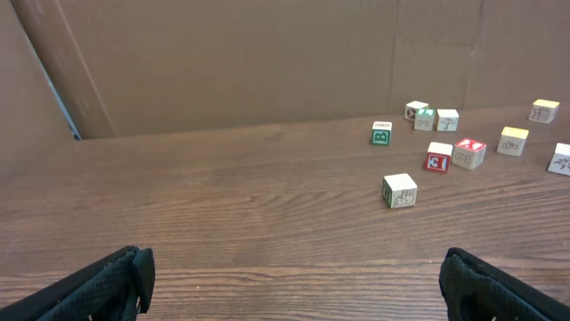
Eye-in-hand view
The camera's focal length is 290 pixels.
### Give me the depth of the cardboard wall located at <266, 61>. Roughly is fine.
0.58 meters

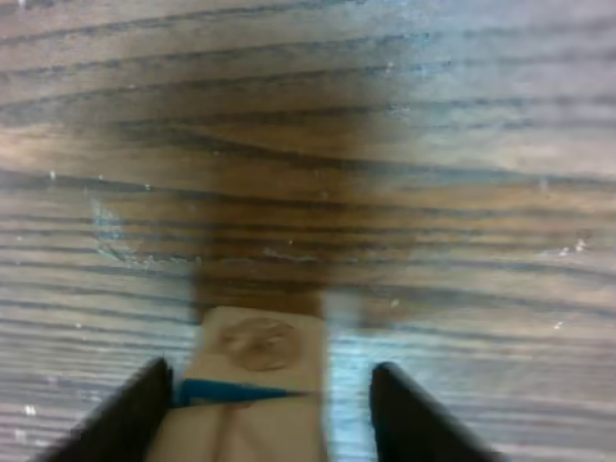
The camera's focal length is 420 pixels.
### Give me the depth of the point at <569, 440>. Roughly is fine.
0.12 meters

